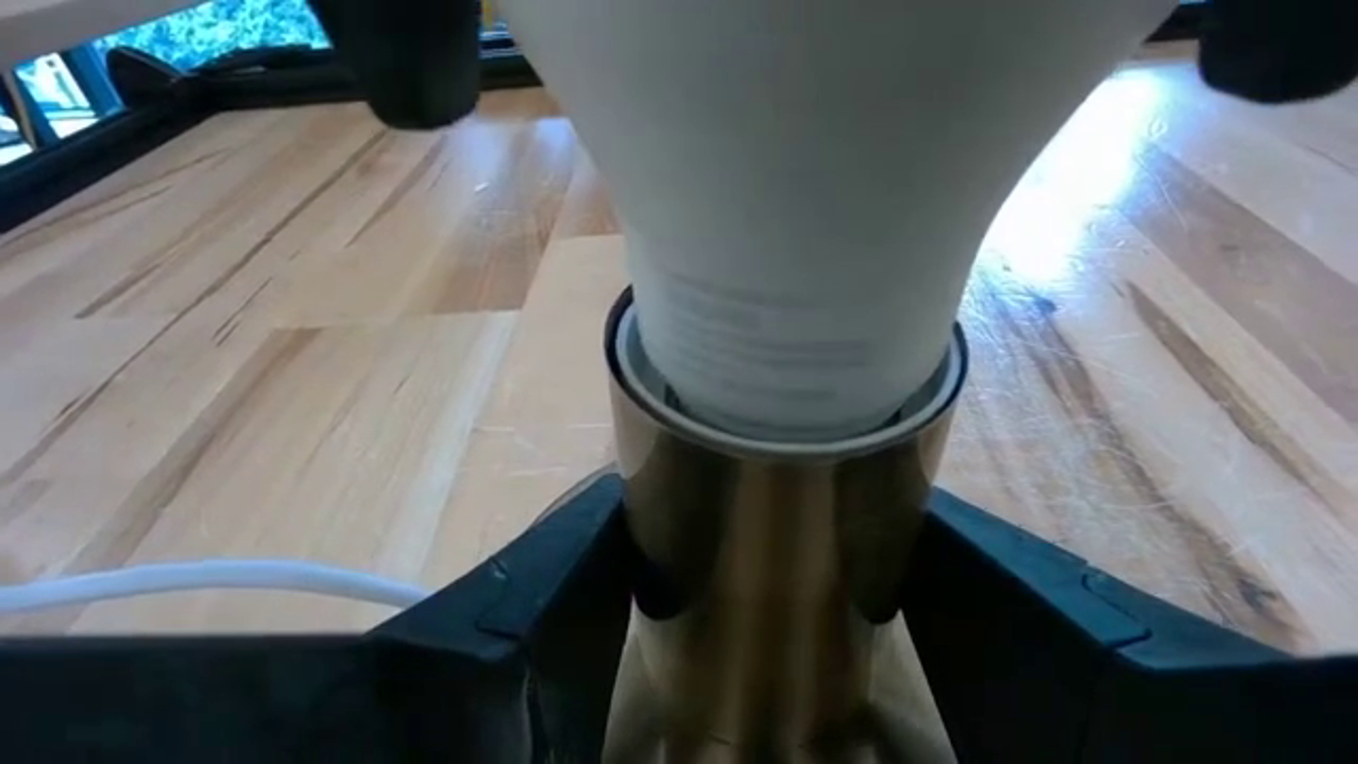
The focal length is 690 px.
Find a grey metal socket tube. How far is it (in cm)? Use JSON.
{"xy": [771, 523], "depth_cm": 7.5}
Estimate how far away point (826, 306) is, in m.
0.060
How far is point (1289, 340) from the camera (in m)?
0.185
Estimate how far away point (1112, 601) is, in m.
0.065
